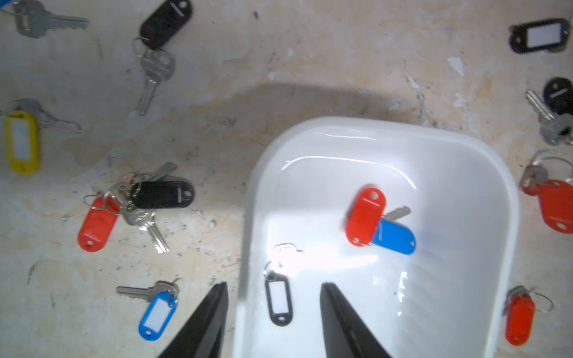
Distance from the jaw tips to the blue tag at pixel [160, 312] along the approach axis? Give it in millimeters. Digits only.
48
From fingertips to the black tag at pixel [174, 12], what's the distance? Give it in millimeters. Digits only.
205
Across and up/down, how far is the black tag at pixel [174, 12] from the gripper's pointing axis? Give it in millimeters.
84 to the left; 127 up
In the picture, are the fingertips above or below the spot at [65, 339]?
above
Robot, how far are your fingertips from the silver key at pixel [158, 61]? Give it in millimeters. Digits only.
186
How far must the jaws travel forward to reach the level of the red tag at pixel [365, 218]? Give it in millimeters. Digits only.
75
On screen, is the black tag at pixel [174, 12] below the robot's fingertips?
no
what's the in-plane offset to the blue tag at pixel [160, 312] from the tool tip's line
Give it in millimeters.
108 to the left; 94 down
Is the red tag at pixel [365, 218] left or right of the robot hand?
right
